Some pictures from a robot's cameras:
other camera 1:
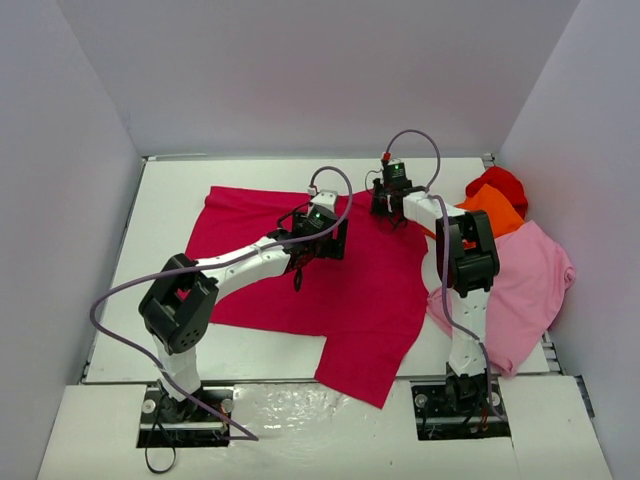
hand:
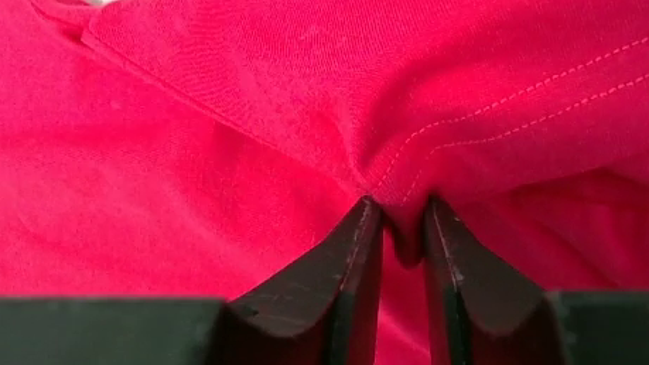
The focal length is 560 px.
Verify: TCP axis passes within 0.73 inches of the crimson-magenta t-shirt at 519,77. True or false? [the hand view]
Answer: False.
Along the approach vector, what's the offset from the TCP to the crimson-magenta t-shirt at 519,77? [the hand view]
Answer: 0.5 inches.
